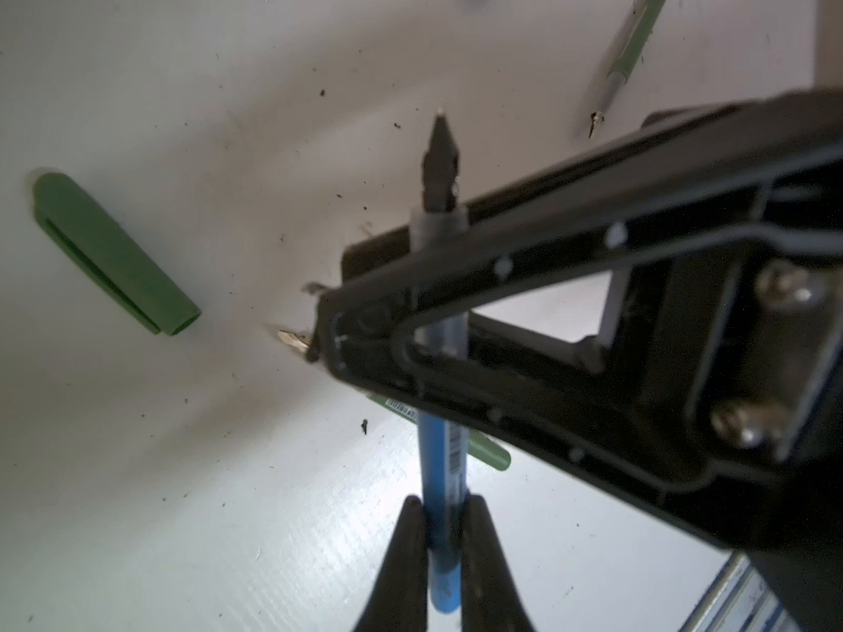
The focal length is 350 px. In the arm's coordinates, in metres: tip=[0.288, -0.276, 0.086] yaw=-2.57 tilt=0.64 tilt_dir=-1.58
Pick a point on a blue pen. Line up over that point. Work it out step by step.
Blue pen: at (440, 437)
Spot straight below the gripper: (442, 519)
Error right in the image ≈ -0.006 m
Error up in the image ≈ 0.024 m
Image right, in the arm's axes = (cos(yaw), sin(yaw)) = (cos(-2.57), sin(-2.57)) = (-0.841, -0.541)
Image up, in the arm's axes = (-sin(yaw), cos(yaw)) = (0.541, -0.841)
Move = error right × image right + error up × image up = -0.006 × (-0.841, -0.541) + 0.024 × (0.541, -0.841) = (0.018, -0.017) m
Goal = tip + move = (0.288, -0.276) + (0.018, -0.017) = (0.306, -0.293) m
Distance to move = √(0.018² + (-0.017)²) = 0.025 m
Already lined up (within 0.02 m)? 0.025 ≥ 0.02, so no
